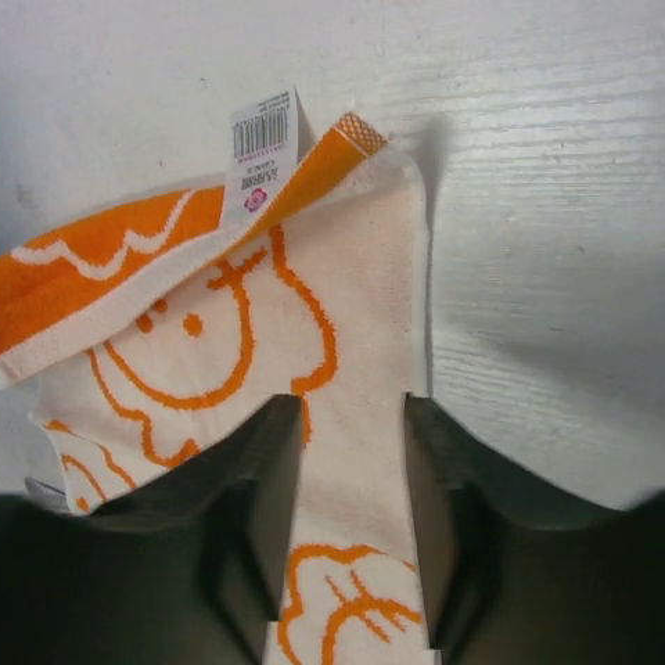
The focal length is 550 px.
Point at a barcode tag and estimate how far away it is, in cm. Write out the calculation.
Position in the image: (265, 125)
Edge pixels: (256, 214), (268, 97)
Size in pixels = √((268 - 256)² + (214 - 97)²) = 118 px
Real size ≈ 4.0 cm
Distance = focal length · real size / size in pixels = 550 · 4.0 / 118 = 18.6 cm
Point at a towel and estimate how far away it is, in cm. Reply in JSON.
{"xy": [157, 319], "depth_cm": 25.1}
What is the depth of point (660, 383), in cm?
14.7
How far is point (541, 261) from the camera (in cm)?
15.5
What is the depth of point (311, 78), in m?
0.177
